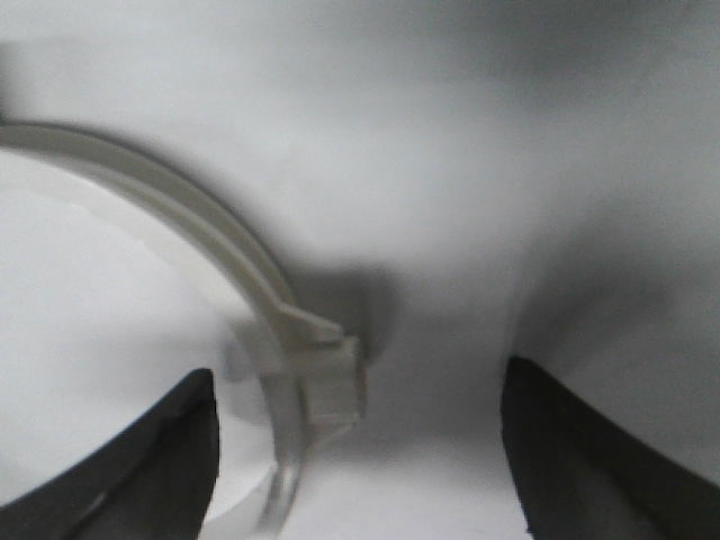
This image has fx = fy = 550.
Pixel x=246, y=52 is how far from the camera in inches? Just the number.
4.0
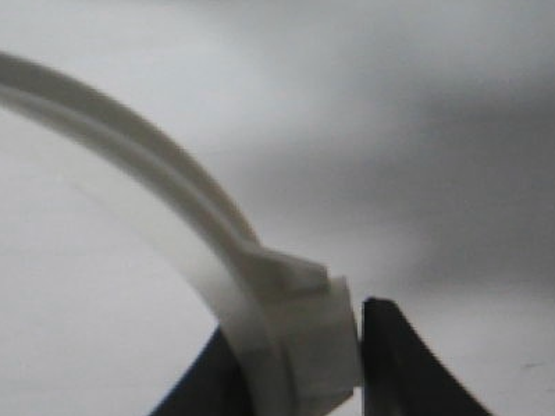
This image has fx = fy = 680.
Pixel x=287, y=156 is how far from the camera in inches? Just the number.
7.2
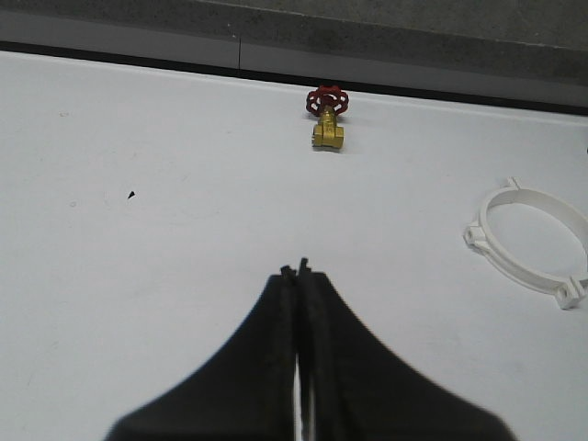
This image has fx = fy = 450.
Pixel x=243, y=138 is how far from the camera in inches? Just the number.
20.5
